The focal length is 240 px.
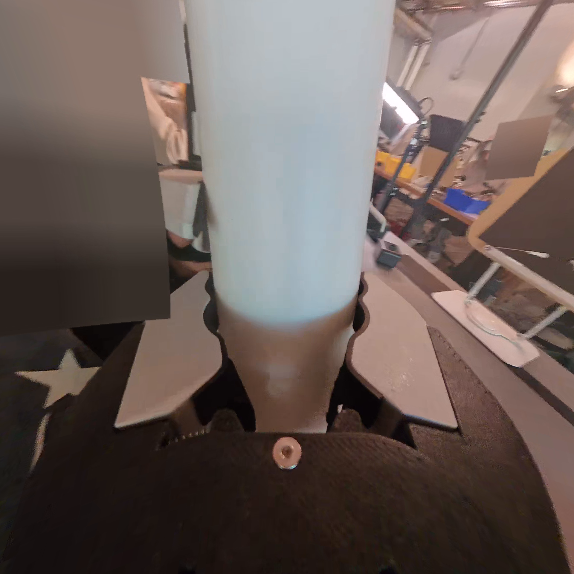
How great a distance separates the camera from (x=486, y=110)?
3903 mm

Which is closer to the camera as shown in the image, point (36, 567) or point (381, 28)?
point (36, 567)

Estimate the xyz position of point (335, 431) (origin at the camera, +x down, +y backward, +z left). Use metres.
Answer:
(0.034, -0.057, -0.012)

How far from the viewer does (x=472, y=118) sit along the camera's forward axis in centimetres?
135.5

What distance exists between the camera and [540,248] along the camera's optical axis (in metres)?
0.496

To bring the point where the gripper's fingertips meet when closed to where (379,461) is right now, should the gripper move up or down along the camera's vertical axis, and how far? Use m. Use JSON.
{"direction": "down", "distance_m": 0.044}

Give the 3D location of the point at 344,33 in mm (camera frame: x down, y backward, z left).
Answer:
(-67, -64, -15)

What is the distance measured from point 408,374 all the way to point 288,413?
0.064 metres

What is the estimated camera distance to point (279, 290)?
89 millimetres

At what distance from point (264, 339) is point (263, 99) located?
80 mm

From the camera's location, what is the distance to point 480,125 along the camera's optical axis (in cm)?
399.2

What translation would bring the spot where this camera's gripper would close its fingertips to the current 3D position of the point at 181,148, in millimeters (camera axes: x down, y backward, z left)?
(-260, -321, 203)

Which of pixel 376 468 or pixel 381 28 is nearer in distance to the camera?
pixel 376 468

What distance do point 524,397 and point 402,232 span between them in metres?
1.519

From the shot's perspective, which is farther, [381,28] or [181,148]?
[181,148]

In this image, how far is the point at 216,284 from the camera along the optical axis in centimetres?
10.3

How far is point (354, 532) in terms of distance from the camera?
0.040m

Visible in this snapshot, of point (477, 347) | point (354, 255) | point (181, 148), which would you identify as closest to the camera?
point (354, 255)

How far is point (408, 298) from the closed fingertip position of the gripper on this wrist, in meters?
0.550

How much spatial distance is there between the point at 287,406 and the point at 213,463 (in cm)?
6.7

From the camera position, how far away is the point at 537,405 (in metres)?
0.444

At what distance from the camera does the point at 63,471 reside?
50mm

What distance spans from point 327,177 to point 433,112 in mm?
6207

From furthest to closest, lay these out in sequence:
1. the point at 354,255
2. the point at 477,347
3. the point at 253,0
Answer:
the point at 477,347, the point at 354,255, the point at 253,0

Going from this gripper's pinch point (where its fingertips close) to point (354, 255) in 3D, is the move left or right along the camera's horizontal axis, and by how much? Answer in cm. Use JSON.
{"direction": "right", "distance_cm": 2.7}

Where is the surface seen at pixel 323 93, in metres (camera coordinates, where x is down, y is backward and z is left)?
(-0.055, -0.068, -0.010)
